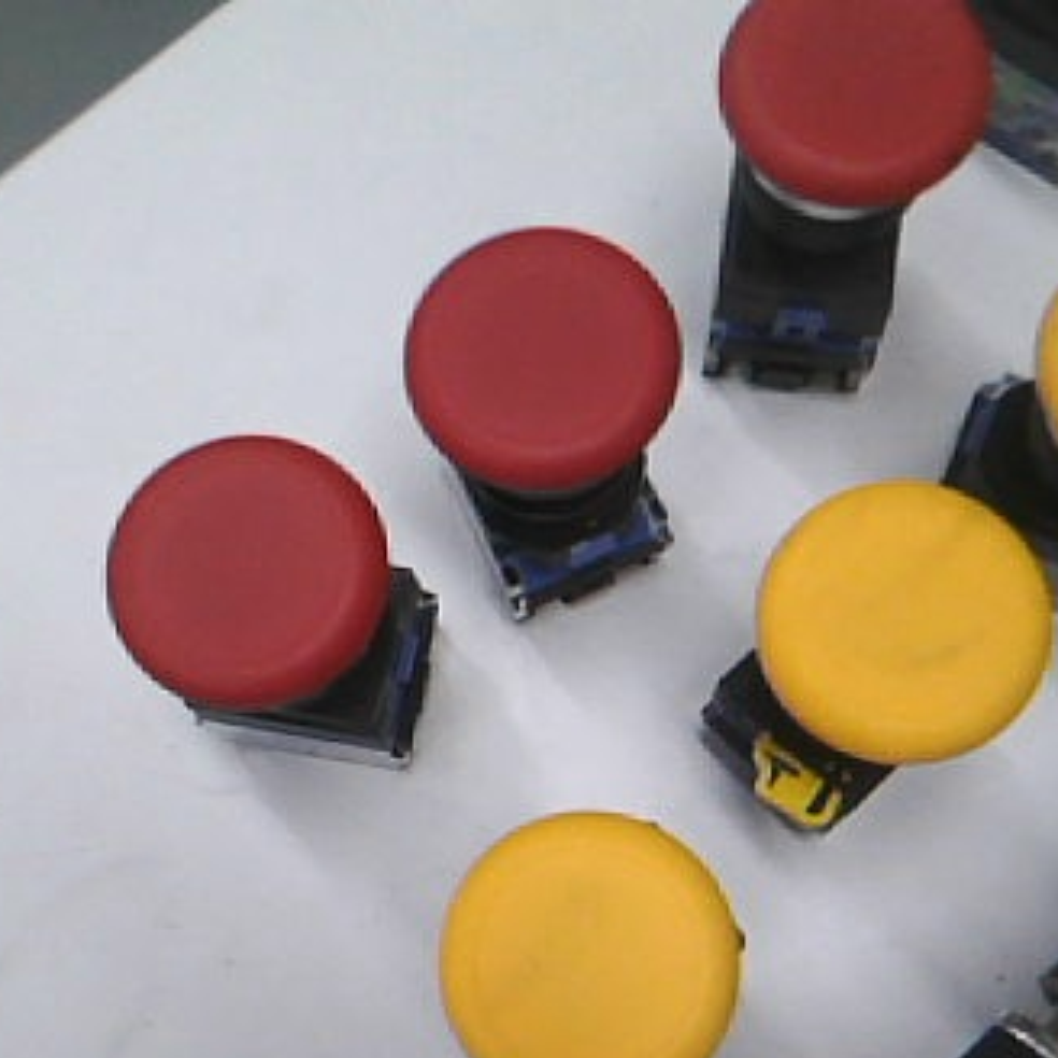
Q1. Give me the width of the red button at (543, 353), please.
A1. 3.7cm, roughly.

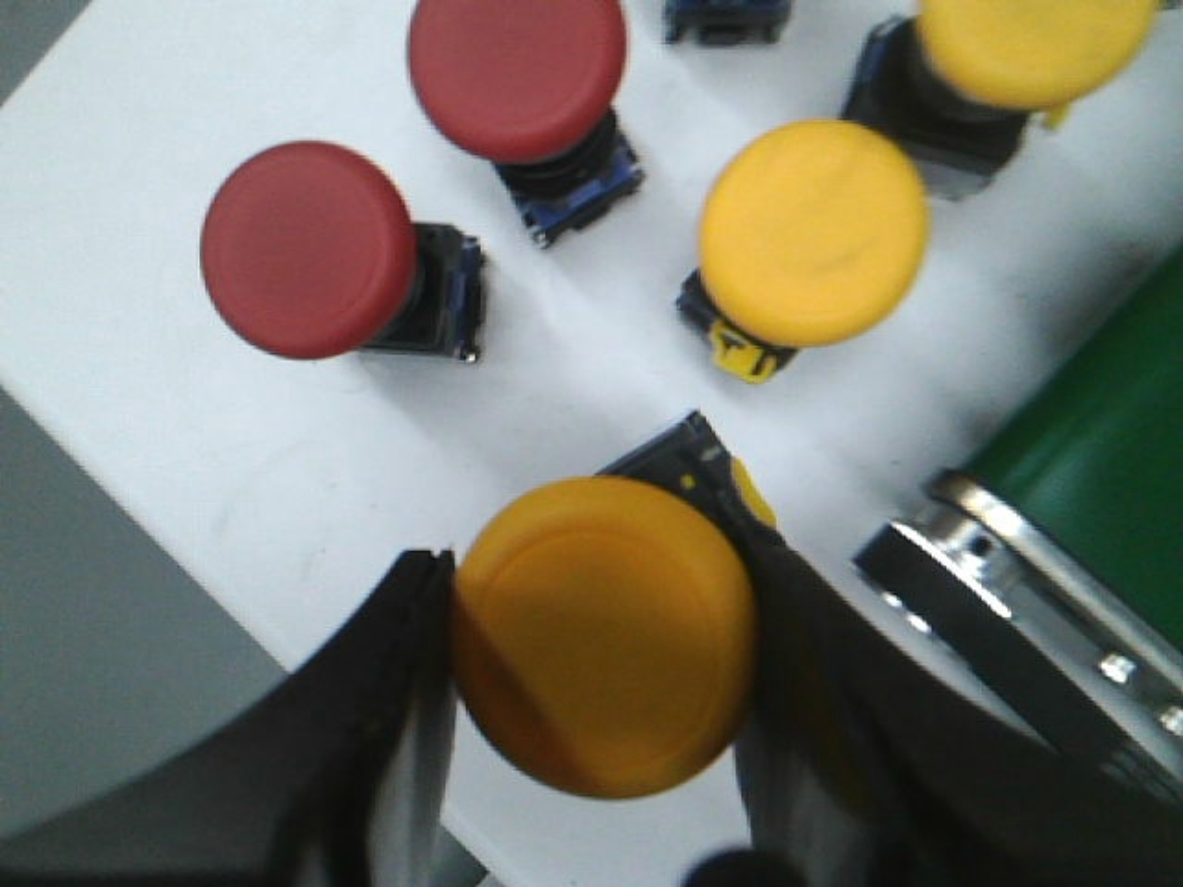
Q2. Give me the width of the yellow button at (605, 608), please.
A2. 3.5cm, roughly.

